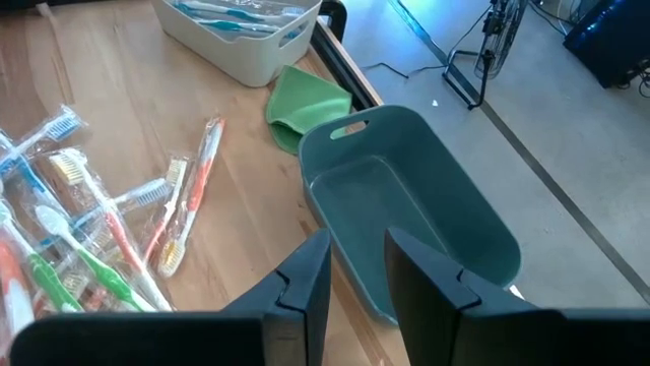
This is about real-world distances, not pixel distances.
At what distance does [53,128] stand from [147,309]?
21.5cm

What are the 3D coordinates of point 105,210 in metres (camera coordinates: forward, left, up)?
(0.277, 0.193, -0.024)

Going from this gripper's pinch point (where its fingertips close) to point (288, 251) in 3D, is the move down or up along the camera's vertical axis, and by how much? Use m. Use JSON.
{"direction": "down", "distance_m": 0.050}

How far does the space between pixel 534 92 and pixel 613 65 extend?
62.1 centimetres

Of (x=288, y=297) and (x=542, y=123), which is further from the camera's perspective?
(x=542, y=123)

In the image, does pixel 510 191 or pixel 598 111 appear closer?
pixel 510 191

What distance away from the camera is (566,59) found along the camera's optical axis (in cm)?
218.4

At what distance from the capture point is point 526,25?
2298 mm

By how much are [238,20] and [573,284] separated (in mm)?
1590

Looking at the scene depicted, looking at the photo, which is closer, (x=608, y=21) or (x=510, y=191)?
(x=510, y=191)

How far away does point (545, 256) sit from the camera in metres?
1.39

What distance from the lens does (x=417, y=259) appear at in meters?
0.08

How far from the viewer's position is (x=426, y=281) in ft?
0.23

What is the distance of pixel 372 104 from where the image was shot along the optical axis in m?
0.42

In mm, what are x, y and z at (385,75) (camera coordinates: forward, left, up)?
(1750, -287, 567)

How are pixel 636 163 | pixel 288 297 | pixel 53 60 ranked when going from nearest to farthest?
pixel 288 297 < pixel 53 60 < pixel 636 163

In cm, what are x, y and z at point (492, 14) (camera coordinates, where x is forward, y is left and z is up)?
(156.0, -76.7, 80.1)

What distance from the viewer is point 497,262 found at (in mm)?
300

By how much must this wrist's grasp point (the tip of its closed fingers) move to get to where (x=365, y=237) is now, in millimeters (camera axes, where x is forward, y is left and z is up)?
(236, -25, -39)

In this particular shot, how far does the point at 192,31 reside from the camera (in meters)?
0.39

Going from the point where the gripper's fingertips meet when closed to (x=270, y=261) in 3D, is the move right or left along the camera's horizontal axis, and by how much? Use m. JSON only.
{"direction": "left", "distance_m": 0.069}

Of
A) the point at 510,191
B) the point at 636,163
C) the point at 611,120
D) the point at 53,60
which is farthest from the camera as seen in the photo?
the point at 611,120

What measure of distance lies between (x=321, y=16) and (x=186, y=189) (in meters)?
0.33

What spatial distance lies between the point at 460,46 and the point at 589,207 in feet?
3.70

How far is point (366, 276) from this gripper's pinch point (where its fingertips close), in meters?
0.23

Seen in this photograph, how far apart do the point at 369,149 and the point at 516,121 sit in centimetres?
171.9

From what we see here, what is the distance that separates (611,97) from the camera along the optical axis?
207.4 centimetres
